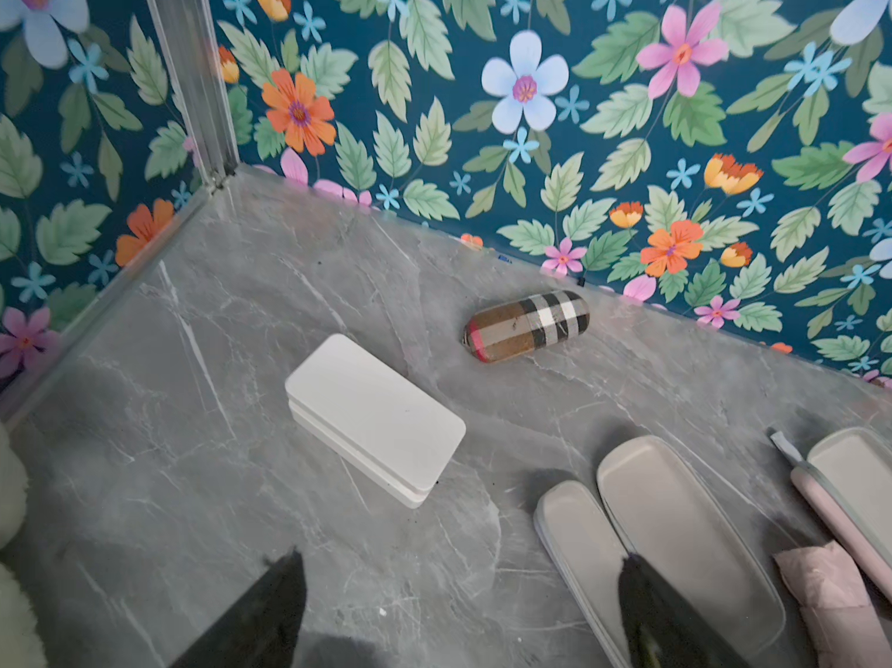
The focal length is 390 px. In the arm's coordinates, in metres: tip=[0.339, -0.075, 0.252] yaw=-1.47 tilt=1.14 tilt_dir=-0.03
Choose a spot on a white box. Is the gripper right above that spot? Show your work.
White box: at (375, 418)
Where the gripper would land: (377, 640)
Offset right in the image ≈ -0.025 m
Offset up in the image ≈ 0.133 m
Image right, in the arm's axes = (cos(yaw), sin(yaw)) = (cos(-1.47), sin(-1.47)) = (0.101, -0.995)
Image up, in the arm's axes = (-sin(yaw), cos(yaw)) = (0.995, 0.101)
Move = offset right * image right + offset up * image up = -0.025 * (0.101, -0.995) + 0.133 * (0.995, 0.101) = (0.130, 0.038) m
Target = tip + move = (0.339, -0.075) + (0.130, 0.038) = (0.469, -0.037) m
Length of the move = sqrt(0.130^2 + 0.038^2) = 0.135 m
Lined up (within 0.02 m)? 0.135 >= 0.02, so no
